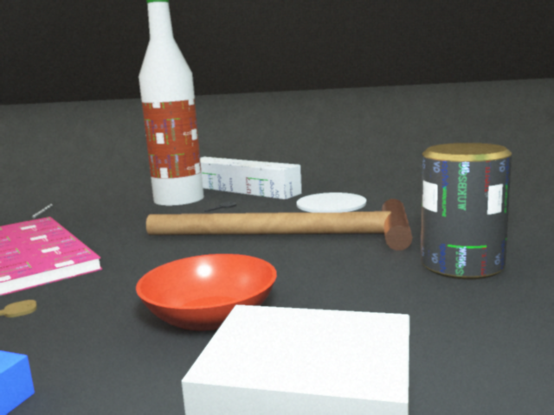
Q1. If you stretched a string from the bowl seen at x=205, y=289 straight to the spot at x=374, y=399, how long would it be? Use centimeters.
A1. 26.0 cm

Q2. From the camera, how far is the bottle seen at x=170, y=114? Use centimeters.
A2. 75.5 cm

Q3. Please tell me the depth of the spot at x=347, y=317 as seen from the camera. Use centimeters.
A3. 28.7 cm

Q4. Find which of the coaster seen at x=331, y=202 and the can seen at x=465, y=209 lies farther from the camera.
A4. The coaster

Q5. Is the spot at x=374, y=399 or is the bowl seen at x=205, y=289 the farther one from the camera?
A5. The bowl seen at x=205, y=289

